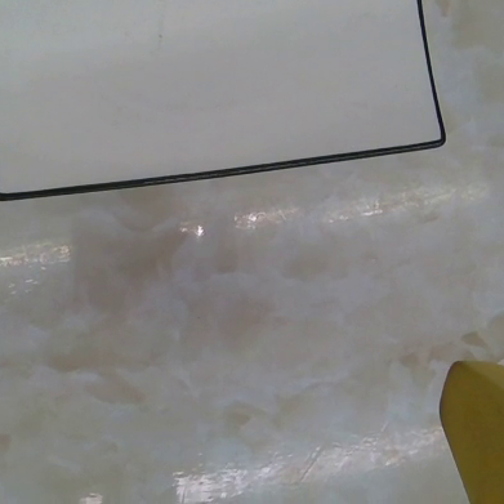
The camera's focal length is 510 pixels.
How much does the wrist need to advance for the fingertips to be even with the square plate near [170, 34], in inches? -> 8 inches
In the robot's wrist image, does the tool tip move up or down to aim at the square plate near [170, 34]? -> up
